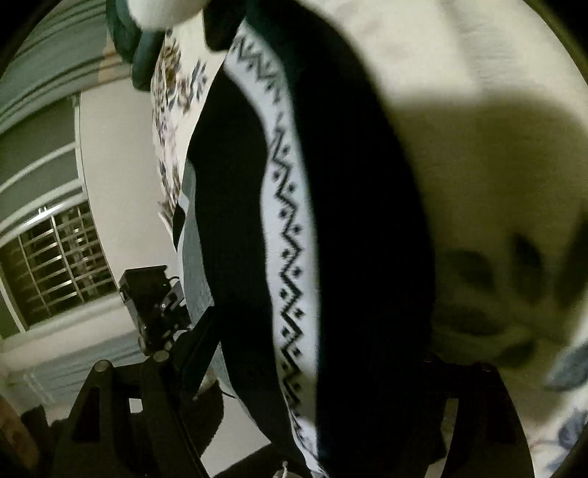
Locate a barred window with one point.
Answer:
(59, 265)

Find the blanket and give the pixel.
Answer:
(459, 74)

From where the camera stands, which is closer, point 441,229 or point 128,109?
point 441,229

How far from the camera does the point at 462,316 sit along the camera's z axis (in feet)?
0.233

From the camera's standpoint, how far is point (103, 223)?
1.017 m

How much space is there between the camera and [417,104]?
0.060m

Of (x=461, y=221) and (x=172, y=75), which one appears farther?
(x=172, y=75)

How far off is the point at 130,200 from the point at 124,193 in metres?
0.061

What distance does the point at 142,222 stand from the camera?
1.136m

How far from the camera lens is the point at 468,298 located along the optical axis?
68mm

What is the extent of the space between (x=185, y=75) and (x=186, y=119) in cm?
8.2

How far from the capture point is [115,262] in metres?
1.118

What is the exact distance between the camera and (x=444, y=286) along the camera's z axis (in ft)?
0.251

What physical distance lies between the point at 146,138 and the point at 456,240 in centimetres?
140.1

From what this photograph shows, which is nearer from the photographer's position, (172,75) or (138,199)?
(172,75)

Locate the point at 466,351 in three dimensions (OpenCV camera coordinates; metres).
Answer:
(0.078, 0.046, 0.071)

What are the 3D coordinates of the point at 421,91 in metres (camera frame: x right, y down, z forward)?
(0.046, -0.056, 0.056)

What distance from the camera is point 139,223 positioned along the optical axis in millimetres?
1131

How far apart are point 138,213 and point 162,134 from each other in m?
0.746
